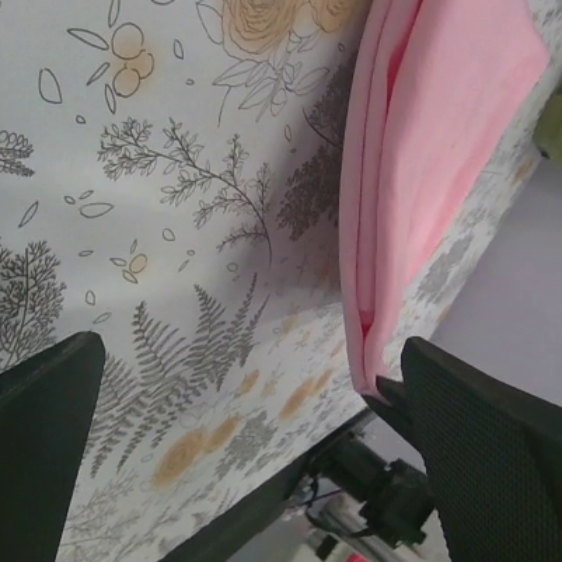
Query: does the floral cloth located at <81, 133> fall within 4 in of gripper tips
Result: yes
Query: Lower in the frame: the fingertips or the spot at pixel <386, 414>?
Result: the spot at pixel <386, 414>
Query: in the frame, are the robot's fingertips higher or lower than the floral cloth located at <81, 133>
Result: lower
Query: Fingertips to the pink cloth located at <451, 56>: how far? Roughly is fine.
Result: 6 in
